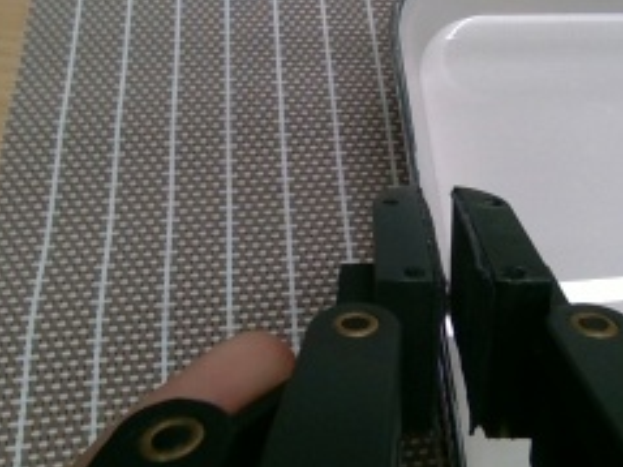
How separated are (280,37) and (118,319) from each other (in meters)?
0.079

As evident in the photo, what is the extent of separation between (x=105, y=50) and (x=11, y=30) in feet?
0.081

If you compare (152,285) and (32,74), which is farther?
(32,74)

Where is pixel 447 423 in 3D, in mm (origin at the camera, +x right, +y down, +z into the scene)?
(21, 29, 87)

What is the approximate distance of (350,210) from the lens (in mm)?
128

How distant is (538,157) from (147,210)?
0.293 feet

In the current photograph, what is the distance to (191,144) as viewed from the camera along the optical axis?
0.136 meters

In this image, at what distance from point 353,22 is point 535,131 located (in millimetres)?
57

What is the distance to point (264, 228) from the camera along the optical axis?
127 millimetres

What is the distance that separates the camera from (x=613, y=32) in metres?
0.144

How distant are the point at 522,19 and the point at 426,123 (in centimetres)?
5.1

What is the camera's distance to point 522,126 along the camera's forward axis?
0.427 ft

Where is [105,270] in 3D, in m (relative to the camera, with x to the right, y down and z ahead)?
(-0.042, 0.007, 0.125)

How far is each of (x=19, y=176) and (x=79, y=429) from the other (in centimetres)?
5.8

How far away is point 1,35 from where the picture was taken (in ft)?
0.493

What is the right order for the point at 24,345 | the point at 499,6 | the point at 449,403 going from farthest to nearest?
the point at 499,6, the point at 24,345, the point at 449,403

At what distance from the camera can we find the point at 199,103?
14.1 cm

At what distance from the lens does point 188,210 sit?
130 mm

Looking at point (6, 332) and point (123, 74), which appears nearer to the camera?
point (6, 332)

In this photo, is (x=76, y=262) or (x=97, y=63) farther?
(x=97, y=63)

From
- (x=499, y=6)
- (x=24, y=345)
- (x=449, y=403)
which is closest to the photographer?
(x=449, y=403)

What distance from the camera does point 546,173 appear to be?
0.124 metres

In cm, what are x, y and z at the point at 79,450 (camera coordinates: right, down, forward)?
(-4.2, 3.9, 11.2)
